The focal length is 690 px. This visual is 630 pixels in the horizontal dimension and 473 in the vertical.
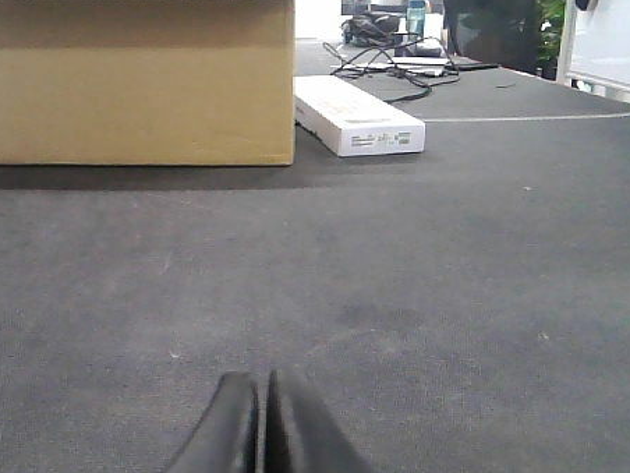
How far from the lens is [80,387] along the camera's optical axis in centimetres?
44.8

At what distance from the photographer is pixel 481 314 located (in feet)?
1.85

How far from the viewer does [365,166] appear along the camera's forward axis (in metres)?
1.01

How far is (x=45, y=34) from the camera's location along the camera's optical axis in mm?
900

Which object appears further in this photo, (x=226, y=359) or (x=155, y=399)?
(x=226, y=359)

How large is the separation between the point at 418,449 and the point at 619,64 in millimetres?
1468

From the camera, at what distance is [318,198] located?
33.70 inches

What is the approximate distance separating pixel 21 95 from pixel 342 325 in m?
0.64

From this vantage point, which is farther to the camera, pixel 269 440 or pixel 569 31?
pixel 569 31

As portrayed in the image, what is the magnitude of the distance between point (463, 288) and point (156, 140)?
1.766ft

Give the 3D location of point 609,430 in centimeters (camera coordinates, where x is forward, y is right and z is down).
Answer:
(42.3, 17.4, 11.5)

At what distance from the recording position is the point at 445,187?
912 millimetres

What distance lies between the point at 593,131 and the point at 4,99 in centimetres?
96.8

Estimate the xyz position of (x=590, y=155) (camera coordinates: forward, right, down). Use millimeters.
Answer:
(1081, 415, -122)

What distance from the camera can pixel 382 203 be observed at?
0.85m

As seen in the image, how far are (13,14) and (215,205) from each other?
379 millimetres

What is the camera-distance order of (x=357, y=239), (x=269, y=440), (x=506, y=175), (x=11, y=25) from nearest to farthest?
1. (x=269, y=440)
2. (x=357, y=239)
3. (x=11, y=25)
4. (x=506, y=175)

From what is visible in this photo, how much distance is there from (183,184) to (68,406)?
51.4 centimetres

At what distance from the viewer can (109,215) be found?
30.87 inches

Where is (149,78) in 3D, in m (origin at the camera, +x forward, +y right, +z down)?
(0.936, -0.226, -0.217)

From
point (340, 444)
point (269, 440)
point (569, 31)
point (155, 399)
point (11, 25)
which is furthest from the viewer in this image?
point (569, 31)

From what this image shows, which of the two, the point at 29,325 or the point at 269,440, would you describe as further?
the point at 29,325

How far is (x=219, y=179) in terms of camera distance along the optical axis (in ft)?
3.06
